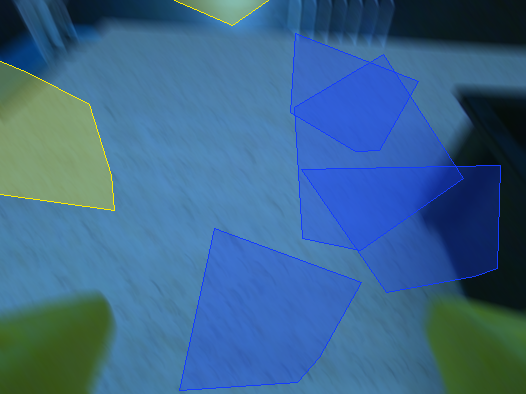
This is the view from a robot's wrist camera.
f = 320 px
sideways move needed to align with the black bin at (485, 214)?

10.7 cm to the right

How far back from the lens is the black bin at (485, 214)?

15.6 cm

